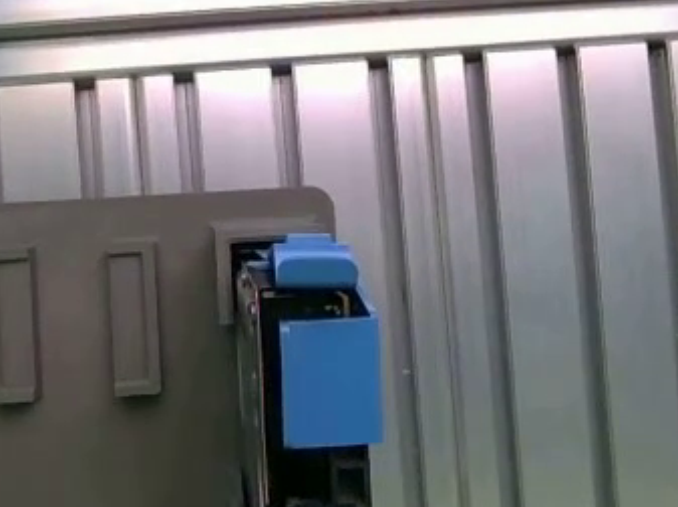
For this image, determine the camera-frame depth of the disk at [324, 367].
16.5 cm
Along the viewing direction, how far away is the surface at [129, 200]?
30.5 cm
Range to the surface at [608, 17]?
33.7 cm
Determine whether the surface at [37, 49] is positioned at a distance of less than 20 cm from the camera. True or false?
False
